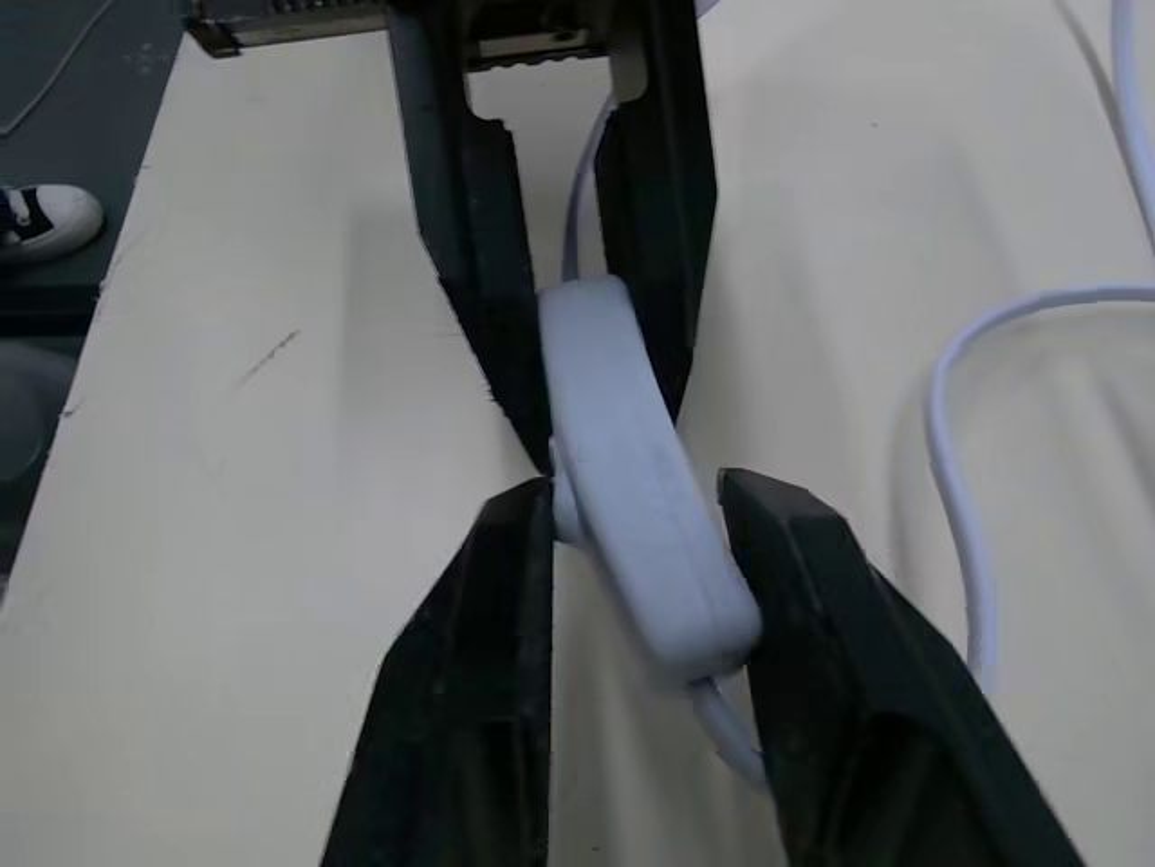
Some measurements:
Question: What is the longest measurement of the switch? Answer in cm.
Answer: Approximately 5.5 cm

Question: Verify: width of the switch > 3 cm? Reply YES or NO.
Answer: NO

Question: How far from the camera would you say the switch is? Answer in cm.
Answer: Approximately 8.4 cm

